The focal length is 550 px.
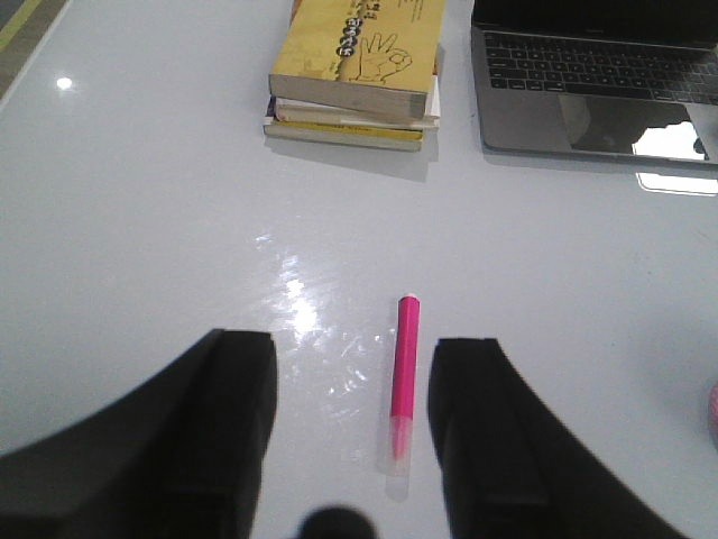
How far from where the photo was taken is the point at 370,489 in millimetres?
350

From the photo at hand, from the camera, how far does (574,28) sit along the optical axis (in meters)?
0.657

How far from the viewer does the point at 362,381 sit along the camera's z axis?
0.392 m

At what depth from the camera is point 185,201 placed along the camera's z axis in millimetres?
481

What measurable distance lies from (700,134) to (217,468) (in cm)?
62.4

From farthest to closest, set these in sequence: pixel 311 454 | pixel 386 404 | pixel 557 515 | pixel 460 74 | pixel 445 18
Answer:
pixel 445 18 > pixel 460 74 > pixel 386 404 > pixel 311 454 > pixel 557 515

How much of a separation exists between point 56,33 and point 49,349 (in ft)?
1.301

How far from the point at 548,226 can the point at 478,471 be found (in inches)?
17.39

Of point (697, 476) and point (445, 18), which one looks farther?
point (445, 18)

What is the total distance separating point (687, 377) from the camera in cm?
40.9

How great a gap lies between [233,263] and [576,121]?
37.0 centimetres

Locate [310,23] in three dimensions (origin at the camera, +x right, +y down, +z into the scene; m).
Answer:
(-0.049, -0.218, 0.545)

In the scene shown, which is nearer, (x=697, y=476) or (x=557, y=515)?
(x=557, y=515)

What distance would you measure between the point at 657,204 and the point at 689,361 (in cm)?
15.9

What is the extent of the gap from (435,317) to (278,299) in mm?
123

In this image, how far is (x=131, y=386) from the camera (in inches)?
14.94

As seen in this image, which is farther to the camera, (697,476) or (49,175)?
(49,175)

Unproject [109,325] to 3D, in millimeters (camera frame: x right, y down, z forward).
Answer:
(-184, 59, 406)

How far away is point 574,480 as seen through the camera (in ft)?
0.245

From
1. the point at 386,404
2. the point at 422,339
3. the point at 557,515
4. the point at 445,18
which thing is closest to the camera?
the point at 557,515

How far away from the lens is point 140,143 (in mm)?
521

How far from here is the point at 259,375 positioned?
0.101m

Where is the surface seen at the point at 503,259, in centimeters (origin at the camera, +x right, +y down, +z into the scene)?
(12.1, 1.3, 46.4)
